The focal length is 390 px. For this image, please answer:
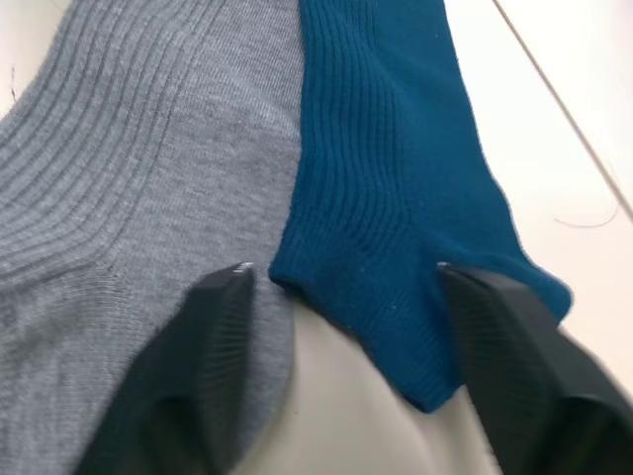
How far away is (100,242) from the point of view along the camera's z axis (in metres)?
0.09

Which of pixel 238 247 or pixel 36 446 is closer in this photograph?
pixel 36 446

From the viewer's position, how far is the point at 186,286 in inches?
3.59

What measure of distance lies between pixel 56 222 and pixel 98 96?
3.6 centimetres

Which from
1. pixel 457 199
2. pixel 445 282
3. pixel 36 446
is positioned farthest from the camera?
pixel 457 199

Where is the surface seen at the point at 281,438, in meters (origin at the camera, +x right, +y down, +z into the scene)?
(-0.008, 0.047, 0.089)

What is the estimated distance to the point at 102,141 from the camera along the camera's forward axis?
99 mm

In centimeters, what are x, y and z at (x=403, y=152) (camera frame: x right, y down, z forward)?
(2.6, -2.5, 11.5)

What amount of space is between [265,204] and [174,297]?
3.5 cm

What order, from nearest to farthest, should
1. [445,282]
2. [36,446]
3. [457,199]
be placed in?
[36,446], [445,282], [457,199]

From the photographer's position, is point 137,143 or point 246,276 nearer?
point 246,276

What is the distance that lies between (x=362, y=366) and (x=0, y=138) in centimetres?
10.6

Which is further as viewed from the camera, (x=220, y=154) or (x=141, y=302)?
(x=220, y=154)

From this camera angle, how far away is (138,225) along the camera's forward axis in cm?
9.4

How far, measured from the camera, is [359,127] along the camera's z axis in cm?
11.3

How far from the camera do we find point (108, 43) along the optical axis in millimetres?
103

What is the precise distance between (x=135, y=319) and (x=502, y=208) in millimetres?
113

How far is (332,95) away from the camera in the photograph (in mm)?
115

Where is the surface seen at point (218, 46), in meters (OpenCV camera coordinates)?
(-0.031, -0.060, 0.122)

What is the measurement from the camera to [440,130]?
12.9cm

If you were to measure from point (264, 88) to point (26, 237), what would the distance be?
7.6cm

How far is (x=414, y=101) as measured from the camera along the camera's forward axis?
0.13 meters

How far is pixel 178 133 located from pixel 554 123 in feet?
0.55
